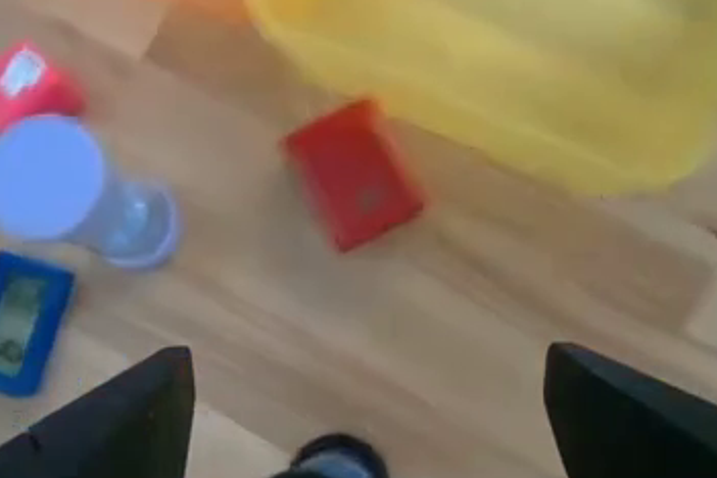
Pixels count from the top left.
Q: For the next grasp on the yellow tray at (540, 13), shift left or shift right? Reply in plain English.
A: Right, I think.
Q: In the picture from the camera on the wrist, what's the up/down difference between the yellow tray at (540, 13) and the gripper's direction line? Reply in plain English.
A: Moving 0.053 m up aligns it.
Q: Along the viewing direction, how far away is the red plug block at (368, 201)? Reply in plain English.
A: It's roughly 0.284 m from the lens.
Q: aim check on the red plug block at (368, 201), tolerance 0.05 m
(Y/N)
A: Y.
